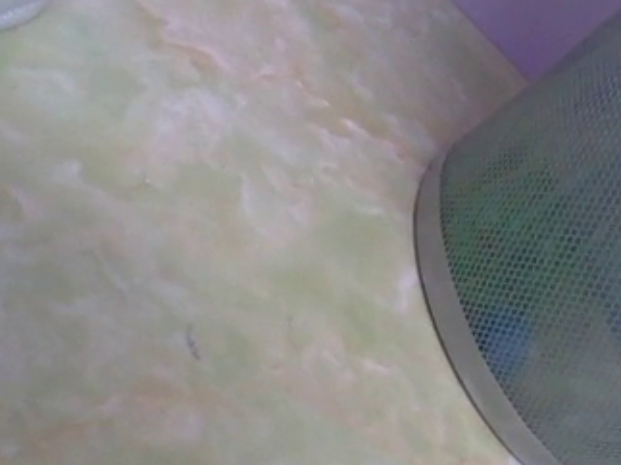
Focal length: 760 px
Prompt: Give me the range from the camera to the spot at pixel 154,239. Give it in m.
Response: Roughly 0.261 m

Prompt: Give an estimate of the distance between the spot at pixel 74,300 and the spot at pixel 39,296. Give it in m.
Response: Roughly 0.010 m

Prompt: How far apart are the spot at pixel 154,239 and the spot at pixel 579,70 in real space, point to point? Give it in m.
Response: Roughly 0.194 m

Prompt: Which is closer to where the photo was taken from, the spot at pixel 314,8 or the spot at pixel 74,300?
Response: The spot at pixel 74,300

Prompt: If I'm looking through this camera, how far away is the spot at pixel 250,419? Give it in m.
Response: Roughly 0.250 m

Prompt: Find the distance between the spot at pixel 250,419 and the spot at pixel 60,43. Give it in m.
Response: Roughly 0.146 m

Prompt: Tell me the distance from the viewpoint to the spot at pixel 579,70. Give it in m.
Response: Roughly 0.325 m

